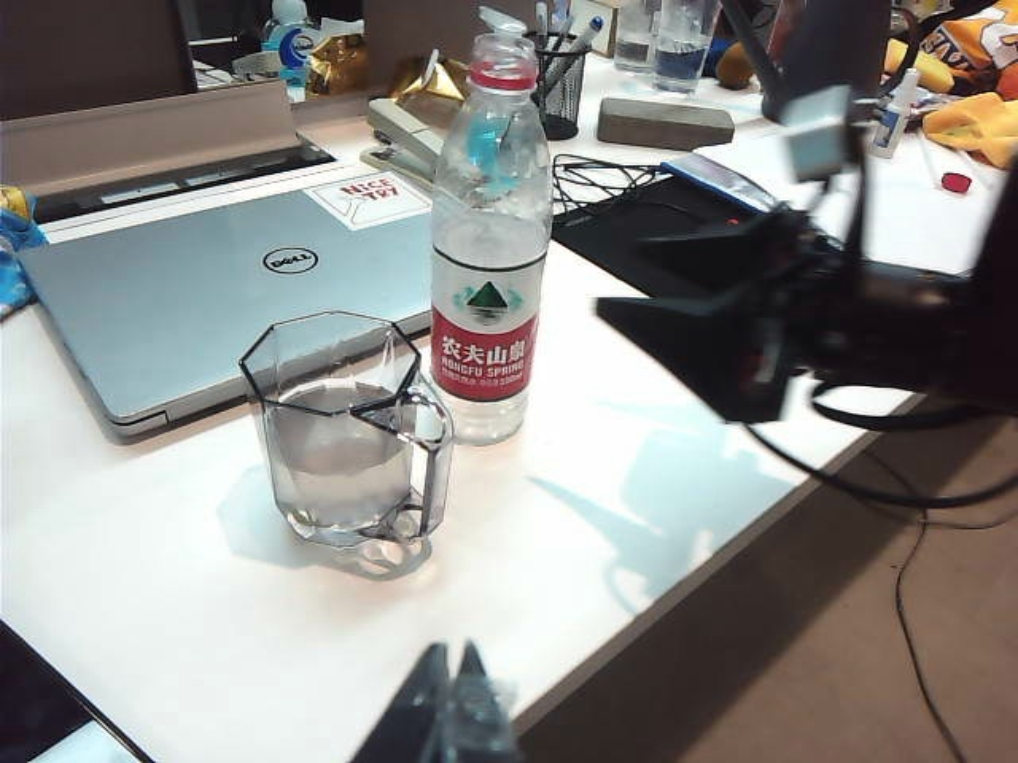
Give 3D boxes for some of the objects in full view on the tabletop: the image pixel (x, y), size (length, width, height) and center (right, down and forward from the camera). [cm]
clear glass mug: [357, 444]; [8.8, 7.7, 10.3]; [-8.1, 3.3, 36.6] cm

